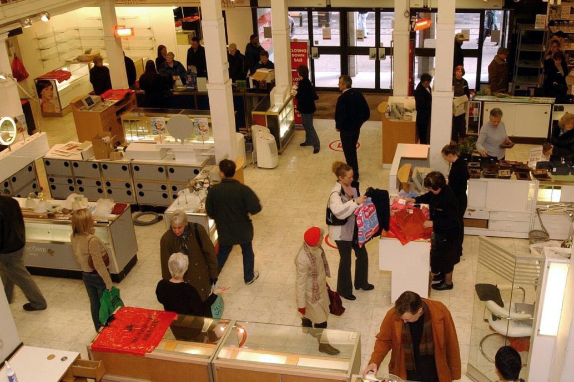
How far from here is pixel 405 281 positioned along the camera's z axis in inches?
285

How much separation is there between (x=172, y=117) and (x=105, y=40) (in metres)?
5.40

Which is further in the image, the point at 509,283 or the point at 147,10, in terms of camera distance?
the point at 147,10

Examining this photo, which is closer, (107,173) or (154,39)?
(107,173)

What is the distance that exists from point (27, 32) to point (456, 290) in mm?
13027

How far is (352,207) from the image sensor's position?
6860mm

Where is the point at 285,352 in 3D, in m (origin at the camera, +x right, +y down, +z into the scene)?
(-0.01, 1.42, 5.47)

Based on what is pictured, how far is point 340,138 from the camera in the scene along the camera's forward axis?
1272cm

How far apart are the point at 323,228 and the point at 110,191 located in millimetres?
3644

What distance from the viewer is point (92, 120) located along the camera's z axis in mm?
12508

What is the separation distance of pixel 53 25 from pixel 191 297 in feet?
43.9

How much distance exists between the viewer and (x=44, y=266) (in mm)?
8704

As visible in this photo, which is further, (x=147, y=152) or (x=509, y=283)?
(x=147, y=152)

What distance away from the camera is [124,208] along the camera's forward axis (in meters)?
8.56

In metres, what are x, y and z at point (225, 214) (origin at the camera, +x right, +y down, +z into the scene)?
(-0.75, 0.28, 7.66)

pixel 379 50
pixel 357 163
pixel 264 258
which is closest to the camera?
pixel 264 258

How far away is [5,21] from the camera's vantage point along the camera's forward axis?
439 inches

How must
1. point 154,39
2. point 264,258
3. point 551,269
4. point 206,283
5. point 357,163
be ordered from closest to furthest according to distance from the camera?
point 551,269 < point 206,283 < point 264,258 < point 357,163 < point 154,39

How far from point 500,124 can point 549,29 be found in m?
6.11

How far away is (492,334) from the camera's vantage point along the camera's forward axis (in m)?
6.14

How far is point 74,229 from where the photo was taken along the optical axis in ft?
22.1

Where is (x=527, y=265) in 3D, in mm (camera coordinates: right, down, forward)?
(2245, 696, 5648)

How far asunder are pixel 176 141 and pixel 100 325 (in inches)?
166
